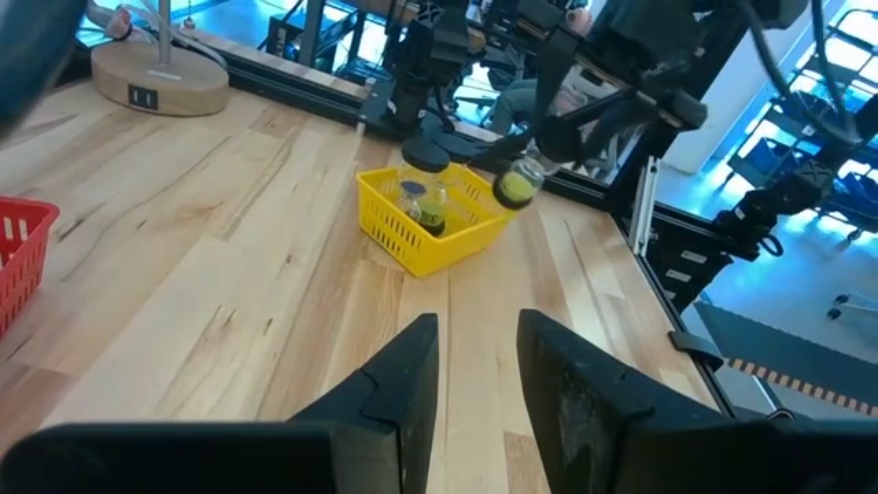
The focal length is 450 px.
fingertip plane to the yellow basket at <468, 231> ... 296 mm
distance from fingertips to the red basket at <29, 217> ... 303 mm
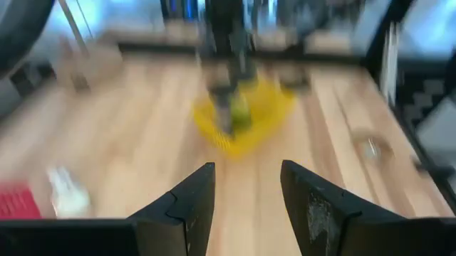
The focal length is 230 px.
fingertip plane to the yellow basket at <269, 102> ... 323 mm
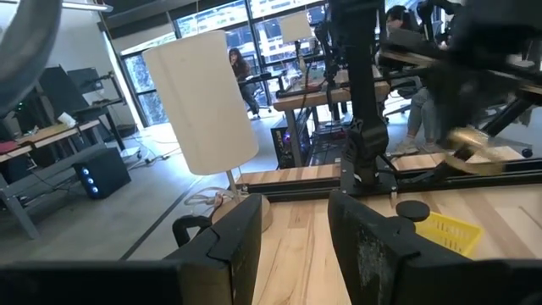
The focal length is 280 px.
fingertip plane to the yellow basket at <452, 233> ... 266 mm
